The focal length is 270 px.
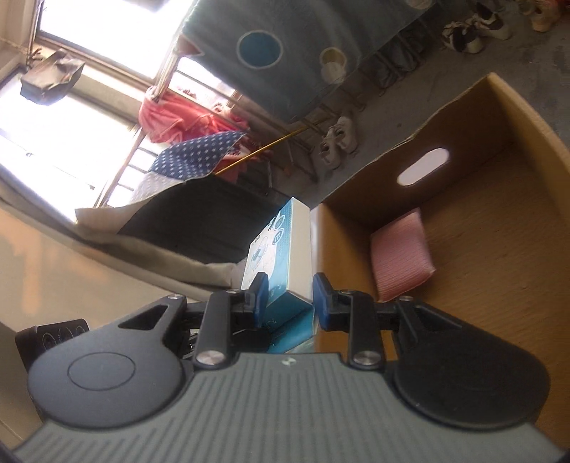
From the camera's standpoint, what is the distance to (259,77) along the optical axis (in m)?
1.137

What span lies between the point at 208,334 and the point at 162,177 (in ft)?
3.051

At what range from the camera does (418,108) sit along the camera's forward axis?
1.037 meters

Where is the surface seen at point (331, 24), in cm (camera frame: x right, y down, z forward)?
(17.7, -83.1, 89.4)

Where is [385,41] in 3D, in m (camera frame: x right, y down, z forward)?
(0.428, -0.798, 0.928)

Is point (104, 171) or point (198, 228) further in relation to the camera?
point (104, 171)

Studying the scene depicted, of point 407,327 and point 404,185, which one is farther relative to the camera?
point 404,185

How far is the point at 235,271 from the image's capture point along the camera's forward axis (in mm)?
884

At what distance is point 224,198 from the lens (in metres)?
0.967

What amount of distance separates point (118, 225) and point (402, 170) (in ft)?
2.414

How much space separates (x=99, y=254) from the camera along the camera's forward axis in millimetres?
630

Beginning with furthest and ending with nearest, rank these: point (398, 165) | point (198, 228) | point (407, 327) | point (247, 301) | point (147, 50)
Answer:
point (147, 50) > point (198, 228) > point (398, 165) > point (247, 301) > point (407, 327)

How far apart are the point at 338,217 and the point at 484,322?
26.0 centimetres

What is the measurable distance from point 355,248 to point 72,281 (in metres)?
0.715

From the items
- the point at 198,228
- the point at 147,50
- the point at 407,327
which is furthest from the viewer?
the point at 147,50

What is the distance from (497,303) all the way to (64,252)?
938 mm

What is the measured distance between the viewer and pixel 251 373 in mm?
53

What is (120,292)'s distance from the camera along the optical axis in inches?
24.33

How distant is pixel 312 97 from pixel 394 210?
1.031 m

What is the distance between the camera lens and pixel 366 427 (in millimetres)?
37

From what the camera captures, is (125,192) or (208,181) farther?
(125,192)

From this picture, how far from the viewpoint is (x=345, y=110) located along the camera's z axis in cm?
136.5

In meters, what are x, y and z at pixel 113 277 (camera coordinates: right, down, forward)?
(-0.502, 0.164, 0.625)
